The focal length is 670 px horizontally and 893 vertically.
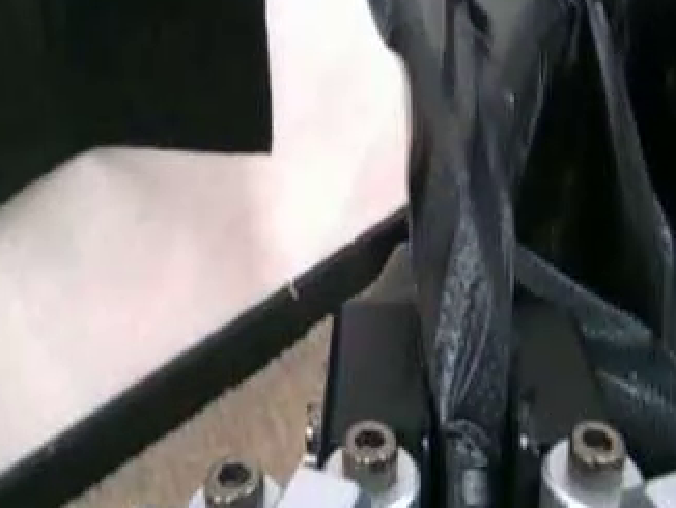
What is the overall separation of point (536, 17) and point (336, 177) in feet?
1.677

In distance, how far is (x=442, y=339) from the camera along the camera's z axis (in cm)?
10.1

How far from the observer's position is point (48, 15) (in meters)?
0.422

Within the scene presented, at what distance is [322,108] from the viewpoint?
0.593 m

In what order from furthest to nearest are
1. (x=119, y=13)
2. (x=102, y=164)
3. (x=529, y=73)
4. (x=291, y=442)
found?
1. (x=291, y=442)
2. (x=102, y=164)
3. (x=119, y=13)
4. (x=529, y=73)

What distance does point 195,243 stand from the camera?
565mm

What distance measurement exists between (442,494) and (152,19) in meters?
0.389

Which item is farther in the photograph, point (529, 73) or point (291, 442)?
point (291, 442)

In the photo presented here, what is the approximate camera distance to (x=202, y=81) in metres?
0.451

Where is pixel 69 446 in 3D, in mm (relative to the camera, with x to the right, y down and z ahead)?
(-213, 117, 547)

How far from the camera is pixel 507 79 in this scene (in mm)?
115

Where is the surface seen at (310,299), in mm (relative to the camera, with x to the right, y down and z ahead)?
(-25, 35, 667)

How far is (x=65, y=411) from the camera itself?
0.540 metres

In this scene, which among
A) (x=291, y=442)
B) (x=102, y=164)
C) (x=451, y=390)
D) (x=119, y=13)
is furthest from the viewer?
(x=291, y=442)

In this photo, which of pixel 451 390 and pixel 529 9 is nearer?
pixel 451 390

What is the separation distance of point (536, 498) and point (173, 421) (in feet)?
1.795

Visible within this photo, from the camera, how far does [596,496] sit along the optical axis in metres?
0.080

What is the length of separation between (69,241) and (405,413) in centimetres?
44.7

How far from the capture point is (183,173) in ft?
1.757

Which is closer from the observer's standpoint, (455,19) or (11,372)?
(455,19)

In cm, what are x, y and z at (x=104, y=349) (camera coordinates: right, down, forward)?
(-18.3, 5.7, 54.2)

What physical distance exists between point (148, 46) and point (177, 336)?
0.210m

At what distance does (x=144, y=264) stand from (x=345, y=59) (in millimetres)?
213
